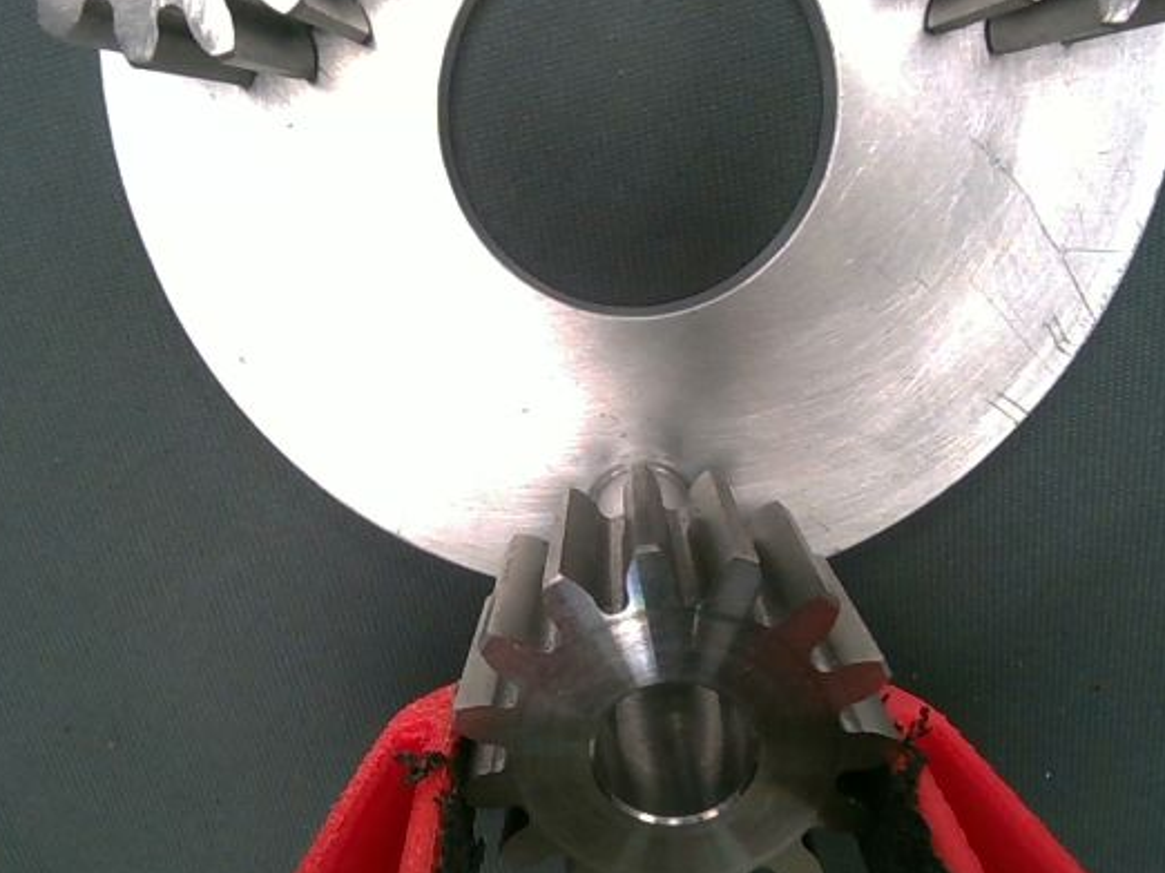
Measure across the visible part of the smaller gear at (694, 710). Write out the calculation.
Physical size ≈ 3.7 cm
Endpoints: (482, 615), (838, 775)
Size in the image = √((838 - 482)² + (775 - 615)²) = 390 px
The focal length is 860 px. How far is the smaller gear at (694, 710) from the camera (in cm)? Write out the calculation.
Depth = focal length × physical size / size in the image = 860 × 3.7 / 390 = 8.2 cm
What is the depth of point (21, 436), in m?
0.134
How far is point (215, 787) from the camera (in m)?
0.156
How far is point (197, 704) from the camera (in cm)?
15.0
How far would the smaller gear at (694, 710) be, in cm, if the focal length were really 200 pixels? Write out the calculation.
Depth = focal length × physical size / size in the image = 200 × 3.7 / 390 = 1.9 cm
